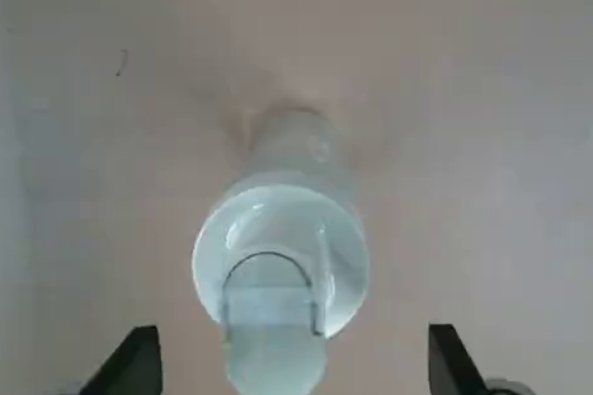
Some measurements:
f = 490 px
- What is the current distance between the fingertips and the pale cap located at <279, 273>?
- 3.1 cm
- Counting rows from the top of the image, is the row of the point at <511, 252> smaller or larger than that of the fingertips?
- smaller
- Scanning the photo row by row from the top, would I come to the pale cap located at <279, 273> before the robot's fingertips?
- yes
